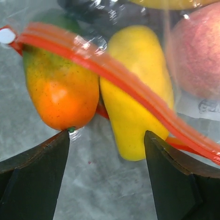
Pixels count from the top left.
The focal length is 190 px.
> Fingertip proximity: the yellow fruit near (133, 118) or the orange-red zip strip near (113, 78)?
Between the yellow fruit near (133, 118) and the orange-red zip strip near (113, 78), my fingertips are closest to the yellow fruit.
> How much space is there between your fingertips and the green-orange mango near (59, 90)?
The green-orange mango near (59, 90) is located 2 inches from the end effector's fingertips.
